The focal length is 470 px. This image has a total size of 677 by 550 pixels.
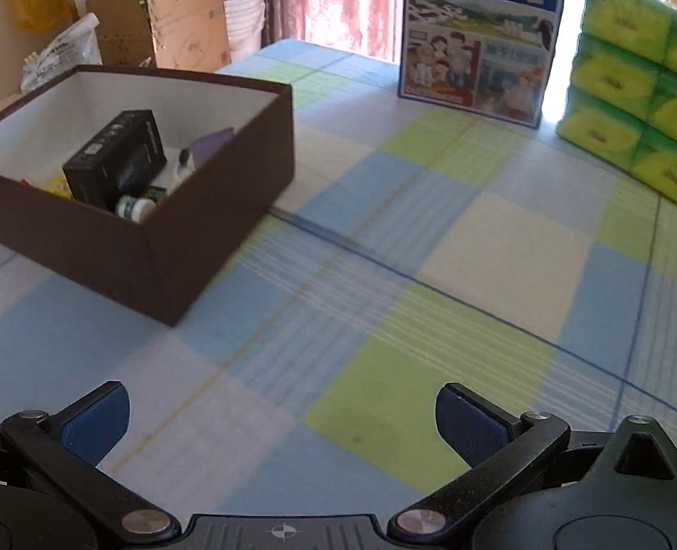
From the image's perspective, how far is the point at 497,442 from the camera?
0.10 m

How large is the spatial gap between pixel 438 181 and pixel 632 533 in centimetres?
51.5

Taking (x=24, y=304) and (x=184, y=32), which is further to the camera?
(x=184, y=32)

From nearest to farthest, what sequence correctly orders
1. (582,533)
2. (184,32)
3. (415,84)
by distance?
(582,533), (415,84), (184,32)

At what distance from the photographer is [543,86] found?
0.59 meters

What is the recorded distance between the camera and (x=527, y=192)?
532 mm

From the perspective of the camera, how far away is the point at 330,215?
49.4 centimetres

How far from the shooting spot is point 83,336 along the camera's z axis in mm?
368

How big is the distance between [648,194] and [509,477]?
2.120ft

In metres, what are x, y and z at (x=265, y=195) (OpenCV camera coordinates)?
(-0.075, -0.082, 0.473)

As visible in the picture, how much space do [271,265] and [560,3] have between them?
0.51 meters

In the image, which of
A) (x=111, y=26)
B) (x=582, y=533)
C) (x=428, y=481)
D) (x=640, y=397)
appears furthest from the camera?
(x=111, y=26)

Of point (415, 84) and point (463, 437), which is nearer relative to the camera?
point (463, 437)

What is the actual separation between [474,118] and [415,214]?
261mm

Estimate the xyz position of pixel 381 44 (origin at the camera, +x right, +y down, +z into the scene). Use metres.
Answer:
(0.173, -0.836, 1.564)

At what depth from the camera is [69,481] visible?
60 mm

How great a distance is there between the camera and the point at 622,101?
529 millimetres

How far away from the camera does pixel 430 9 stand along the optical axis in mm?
571

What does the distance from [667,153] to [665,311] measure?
248mm

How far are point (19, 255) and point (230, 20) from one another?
1.37 metres

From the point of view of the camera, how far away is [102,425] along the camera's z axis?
3.93 inches

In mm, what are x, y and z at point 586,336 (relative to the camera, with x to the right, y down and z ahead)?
(231, 56, 389)

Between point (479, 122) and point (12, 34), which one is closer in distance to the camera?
point (479, 122)
